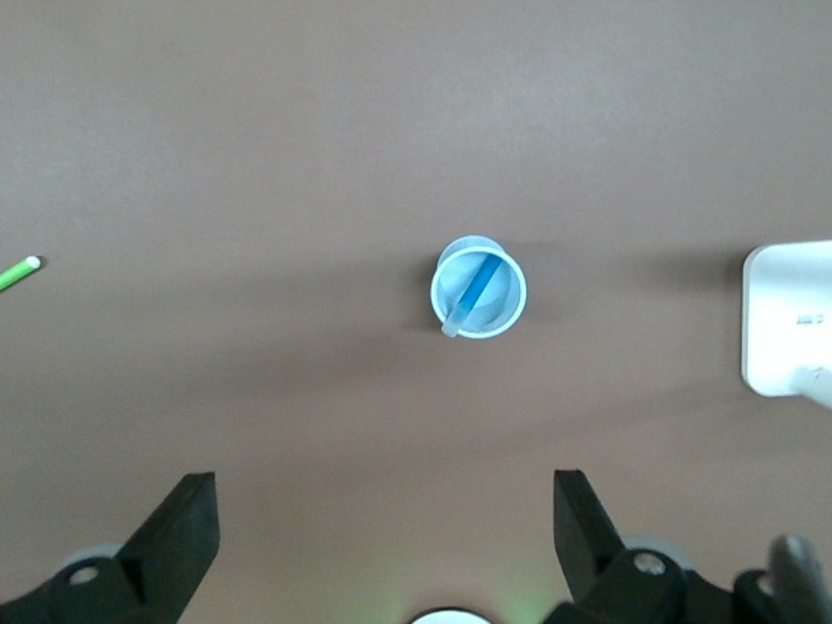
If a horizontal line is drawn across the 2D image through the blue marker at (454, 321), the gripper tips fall below it.
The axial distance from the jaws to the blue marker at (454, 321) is 15.4 inches.
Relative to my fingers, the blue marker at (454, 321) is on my right.
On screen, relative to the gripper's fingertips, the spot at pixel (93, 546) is lower.
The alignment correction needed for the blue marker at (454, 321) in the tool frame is 1.8 inches right and 1.3 inches down.
